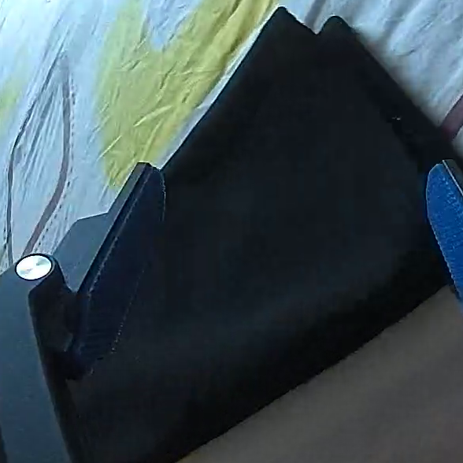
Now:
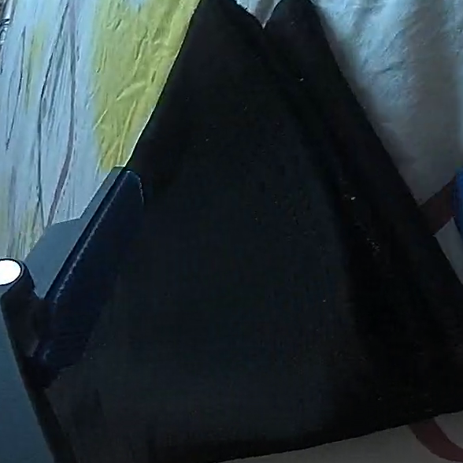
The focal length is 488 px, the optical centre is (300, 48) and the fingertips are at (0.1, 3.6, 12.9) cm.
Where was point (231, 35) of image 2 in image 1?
[296, 39]
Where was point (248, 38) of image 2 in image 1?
[310, 40]
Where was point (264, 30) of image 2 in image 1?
[318, 36]
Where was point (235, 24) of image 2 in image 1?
[299, 31]
